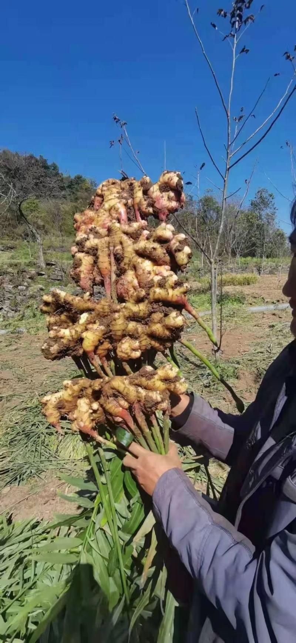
**Need depth of the green ginger stem at (108, 510) from the camera. Report lengths in centimeters. A rough figure will do.**
Roughly 77 centimetres.

**Find the depth of the surface at (188, 499). Report lengths in centimeters. A rough figure will do.**
Roughly 64 centimetres.

**Please compute the straight-line distance between the green ginger stem at (108, 510) and the surface at (147, 333). Report lengths in centimeters. A rough figure will do.**
Roughly 35 centimetres.

